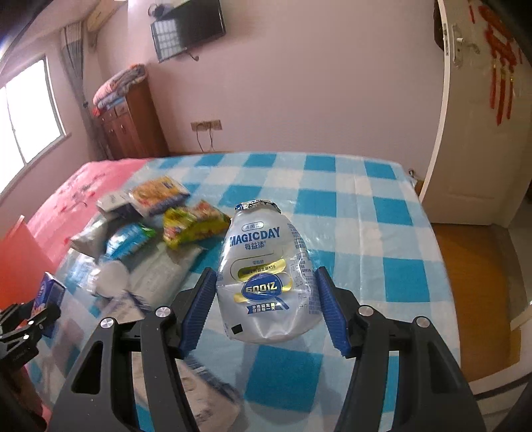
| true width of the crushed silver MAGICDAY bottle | 5 centimetres |
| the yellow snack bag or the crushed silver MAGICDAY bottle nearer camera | The crushed silver MAGICDAY bottle |
